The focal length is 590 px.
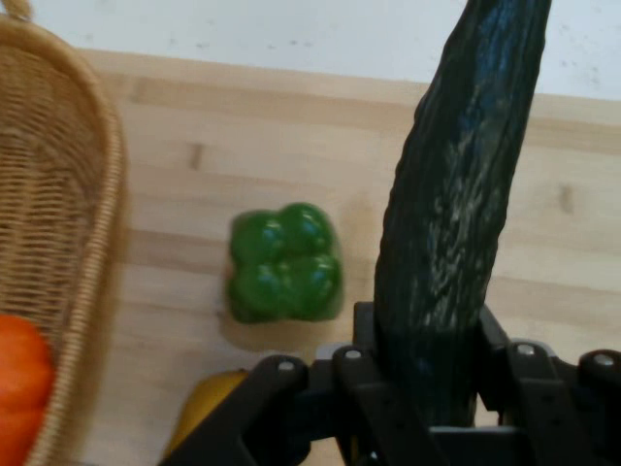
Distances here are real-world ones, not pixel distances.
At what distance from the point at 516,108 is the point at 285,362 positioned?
8.2 centimetres

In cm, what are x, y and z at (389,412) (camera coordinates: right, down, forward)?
(1.4, 3.2, 10.6)

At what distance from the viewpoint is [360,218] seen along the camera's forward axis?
38.1cm

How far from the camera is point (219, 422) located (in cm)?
11.1

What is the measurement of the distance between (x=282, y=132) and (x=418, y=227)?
0.906 ft

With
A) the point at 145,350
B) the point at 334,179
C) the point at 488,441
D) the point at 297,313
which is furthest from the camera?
the point at 334,179

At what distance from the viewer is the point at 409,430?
0.100 metres

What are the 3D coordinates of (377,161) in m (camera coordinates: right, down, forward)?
(0.045, -0.048, 0.398)

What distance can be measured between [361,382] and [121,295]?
0.278 meters

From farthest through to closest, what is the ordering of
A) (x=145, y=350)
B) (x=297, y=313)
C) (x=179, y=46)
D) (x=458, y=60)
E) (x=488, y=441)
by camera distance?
1. (x=179, y=46)
2. (x=145, y=350)
3. (x=297, y=313)
4. (x=458, y=60)
5. (x=488, y=441)

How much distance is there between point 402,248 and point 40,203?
310 millimetres

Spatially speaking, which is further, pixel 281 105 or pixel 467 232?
pixel 281 105

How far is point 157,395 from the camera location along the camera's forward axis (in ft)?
1.120

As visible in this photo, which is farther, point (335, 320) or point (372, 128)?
point (372, 128)

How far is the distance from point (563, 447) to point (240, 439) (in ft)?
0.178

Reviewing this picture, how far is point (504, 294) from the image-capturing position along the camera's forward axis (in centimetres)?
35.8

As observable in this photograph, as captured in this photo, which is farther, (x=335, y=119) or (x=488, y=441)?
(x=335, y=119)

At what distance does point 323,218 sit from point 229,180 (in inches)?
4.70

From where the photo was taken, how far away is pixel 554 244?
36.9 cm

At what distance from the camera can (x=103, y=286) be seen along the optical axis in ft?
1.003

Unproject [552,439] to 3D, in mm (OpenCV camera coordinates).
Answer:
(39, 34, 97)

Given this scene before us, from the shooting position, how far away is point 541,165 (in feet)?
1.288

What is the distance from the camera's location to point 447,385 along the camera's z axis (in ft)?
0.501
